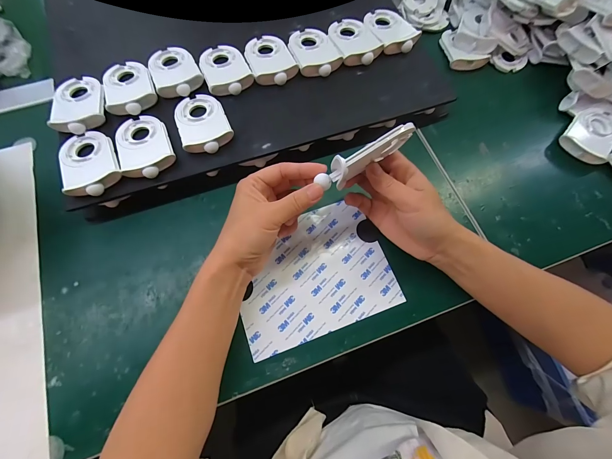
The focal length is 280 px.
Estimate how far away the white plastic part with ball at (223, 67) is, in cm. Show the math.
Opposite edges: (218, 46), (237, 94)
Real size ~ 6.8 cm
Apparent size = sqrt((237 - 218)**2 + (94 - 46)**2) = 52 px
Distance from the camera = focal length * real size / apparent size = 280 * 6.8 / 52 = 36.6 cm
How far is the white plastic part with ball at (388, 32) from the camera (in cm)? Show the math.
Opposite edges: (365, 14), (411, 49)
Real size ~ 8.1 cm
Apparent size = sqrt((411 - 365)**2 + (49 - 14)**2) = 58 px
Distance from the camera = focal length * real size / apparent size = 280 * 8.1 / 58 = 39.1 cm
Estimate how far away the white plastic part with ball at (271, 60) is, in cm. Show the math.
Opposite edges: (257, 38), (281, 85)
Real size ~ 7.0 cm
Apparent size = sqrt((281 - 257)**2 + (85 - 38)**2) = 53 px
Distance from the camera = focal length * real size / apparent size = 280 * 7.0 / 53 = 37.0 cm
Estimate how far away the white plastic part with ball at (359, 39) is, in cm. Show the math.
Opposite edges: (334, 22), (371, 62)
Real size ~ 7.6 cm
Apparent size = sqrt((371 - 334)**2 + (62 - 22)**2) = 54 px
Distance from the camera = focal length * real size / apparent size = 280 * 7.6 / 54 = 39.4 cm
